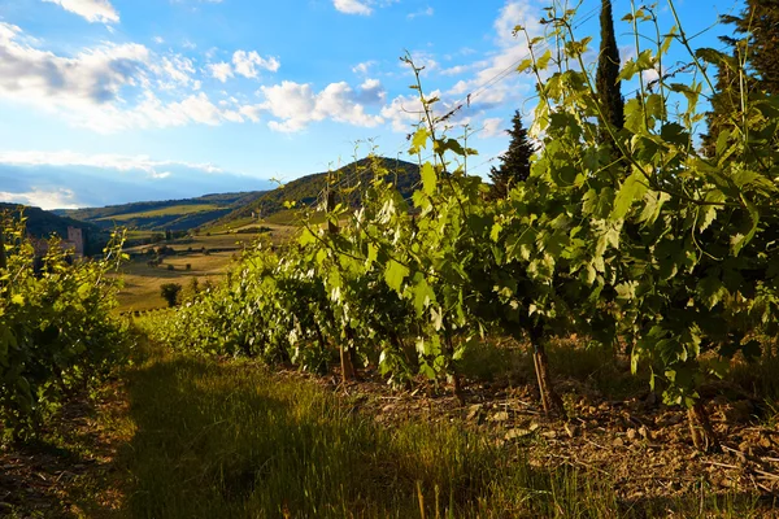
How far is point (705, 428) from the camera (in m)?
2.574
